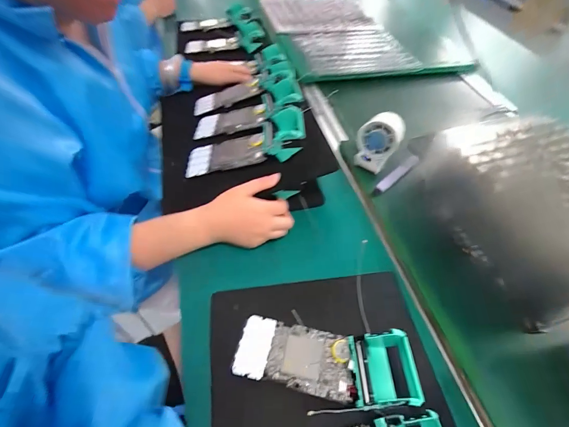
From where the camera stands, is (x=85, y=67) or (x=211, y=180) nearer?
(x=85, y=67)

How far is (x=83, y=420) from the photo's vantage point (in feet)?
0.806

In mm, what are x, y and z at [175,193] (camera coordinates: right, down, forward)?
(-196, -37, 544)

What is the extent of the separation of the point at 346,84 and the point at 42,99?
2.143ft

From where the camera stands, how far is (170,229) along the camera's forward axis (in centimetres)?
41.5

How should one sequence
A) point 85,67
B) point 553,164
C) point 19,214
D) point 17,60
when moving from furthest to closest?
point 553,164, point 85,67, point 19,214, point 17,60

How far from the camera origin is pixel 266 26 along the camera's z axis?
3.103ft

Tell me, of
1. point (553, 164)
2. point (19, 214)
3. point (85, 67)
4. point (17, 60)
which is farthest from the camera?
point (553, 164)

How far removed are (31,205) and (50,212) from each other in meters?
0.023

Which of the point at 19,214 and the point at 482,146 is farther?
the point at 482,146

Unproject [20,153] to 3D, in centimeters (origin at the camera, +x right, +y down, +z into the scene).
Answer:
(-25.9, -5.9, 29.8)

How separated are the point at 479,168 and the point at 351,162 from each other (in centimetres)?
19.9

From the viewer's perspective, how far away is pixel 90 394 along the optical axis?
255mm

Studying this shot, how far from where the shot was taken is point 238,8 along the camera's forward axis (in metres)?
0.938

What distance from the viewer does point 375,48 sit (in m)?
0.873

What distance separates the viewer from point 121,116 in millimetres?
443

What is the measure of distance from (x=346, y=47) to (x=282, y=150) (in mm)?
582

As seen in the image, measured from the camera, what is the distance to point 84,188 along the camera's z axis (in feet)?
1.253

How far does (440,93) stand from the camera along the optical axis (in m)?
0.781

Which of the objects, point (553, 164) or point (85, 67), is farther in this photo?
point (553, 164)

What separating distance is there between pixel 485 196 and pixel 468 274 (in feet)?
0.386

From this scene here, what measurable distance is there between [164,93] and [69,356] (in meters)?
0.566

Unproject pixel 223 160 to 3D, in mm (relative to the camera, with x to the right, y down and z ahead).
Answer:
(-97, -85, 487)
